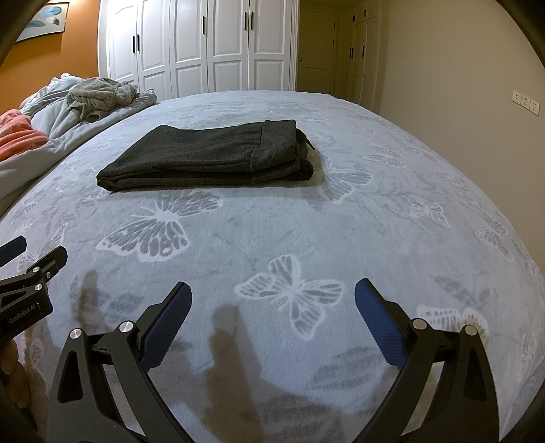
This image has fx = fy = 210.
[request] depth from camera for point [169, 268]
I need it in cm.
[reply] 15.0 cm
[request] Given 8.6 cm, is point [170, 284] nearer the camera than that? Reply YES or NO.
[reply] NO
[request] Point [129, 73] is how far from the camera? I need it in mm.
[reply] 1539 mm
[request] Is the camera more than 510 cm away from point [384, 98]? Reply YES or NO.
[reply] NO
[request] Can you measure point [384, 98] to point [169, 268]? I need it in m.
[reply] 2.885 m
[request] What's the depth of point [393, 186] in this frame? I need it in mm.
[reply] 258 mm
